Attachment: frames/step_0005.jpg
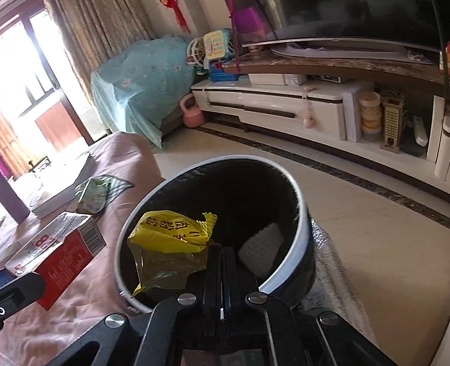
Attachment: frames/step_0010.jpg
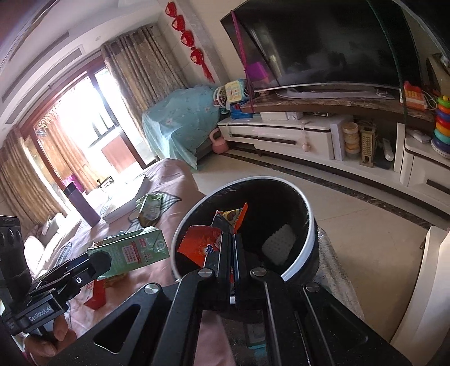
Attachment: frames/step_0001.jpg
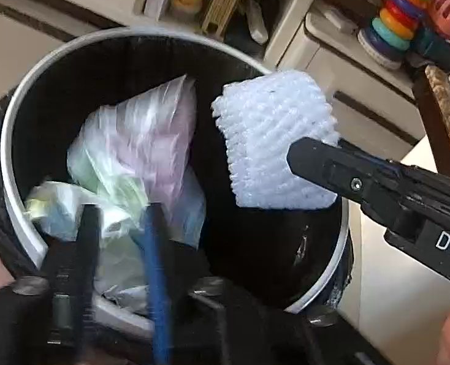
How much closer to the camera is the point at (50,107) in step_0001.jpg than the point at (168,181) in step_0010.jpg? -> 32.9 cm.
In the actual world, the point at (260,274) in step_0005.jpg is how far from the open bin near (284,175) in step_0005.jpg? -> 14.4 cm.
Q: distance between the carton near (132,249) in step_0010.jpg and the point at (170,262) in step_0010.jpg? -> 8.1 cm.
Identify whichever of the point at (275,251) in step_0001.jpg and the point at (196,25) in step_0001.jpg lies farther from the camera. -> The point at (196,25) in step_0001.jpg.
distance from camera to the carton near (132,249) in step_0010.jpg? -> 14.5 cm.
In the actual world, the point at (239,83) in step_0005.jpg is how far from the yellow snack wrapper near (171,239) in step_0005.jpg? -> 129.0 cm.
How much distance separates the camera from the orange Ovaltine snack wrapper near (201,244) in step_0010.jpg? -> 13.6 cm.
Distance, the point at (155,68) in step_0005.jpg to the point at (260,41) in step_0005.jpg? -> 85.4 cm.
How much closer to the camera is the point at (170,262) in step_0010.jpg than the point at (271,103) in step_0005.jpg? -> 87.1 cm.
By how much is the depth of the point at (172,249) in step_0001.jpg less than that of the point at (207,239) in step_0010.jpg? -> 3.1 cm.
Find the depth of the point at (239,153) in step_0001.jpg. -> 18.6 cm.
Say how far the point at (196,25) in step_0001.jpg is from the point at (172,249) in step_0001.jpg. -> 98.6 cm.
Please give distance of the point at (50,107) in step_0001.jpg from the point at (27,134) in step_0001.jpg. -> 2.9 cm.
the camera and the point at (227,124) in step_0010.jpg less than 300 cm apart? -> Yes.
